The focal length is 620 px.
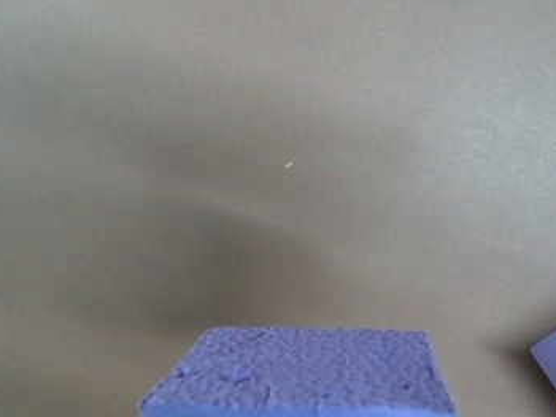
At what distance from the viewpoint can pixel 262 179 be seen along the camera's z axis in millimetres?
318

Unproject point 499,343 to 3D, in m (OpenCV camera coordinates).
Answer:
(0.116, 0.071, 0.310)

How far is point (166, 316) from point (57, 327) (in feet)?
0.20

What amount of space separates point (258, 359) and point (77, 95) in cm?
23.1

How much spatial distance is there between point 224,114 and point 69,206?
97mm

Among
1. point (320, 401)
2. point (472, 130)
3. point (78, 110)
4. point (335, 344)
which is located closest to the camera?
point (320, 401)

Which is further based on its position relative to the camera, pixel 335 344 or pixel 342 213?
pixel 342 213

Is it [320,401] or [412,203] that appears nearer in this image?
[320,401]

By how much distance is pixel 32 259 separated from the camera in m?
0.34

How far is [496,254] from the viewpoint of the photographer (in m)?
0.30

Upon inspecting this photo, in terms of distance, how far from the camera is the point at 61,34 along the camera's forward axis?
32.5 centimetres

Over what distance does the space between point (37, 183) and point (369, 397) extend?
0.872 feet

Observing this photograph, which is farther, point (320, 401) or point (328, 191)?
point (328, 191)

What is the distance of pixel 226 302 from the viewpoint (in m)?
0.33

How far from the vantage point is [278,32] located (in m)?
0.31

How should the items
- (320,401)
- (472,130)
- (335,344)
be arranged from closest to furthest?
(320,401), (335,344), (472,130)

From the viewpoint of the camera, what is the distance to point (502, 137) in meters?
0.30

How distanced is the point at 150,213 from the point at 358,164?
0.11 meters

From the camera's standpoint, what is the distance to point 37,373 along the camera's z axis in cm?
35.2

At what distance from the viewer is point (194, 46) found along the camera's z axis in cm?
31.5

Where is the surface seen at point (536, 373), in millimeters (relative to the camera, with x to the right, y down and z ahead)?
(137, 88, 309)

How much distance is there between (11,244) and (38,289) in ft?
0.09

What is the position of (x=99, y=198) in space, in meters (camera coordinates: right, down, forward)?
(-0.092, -0.005, 0.333)
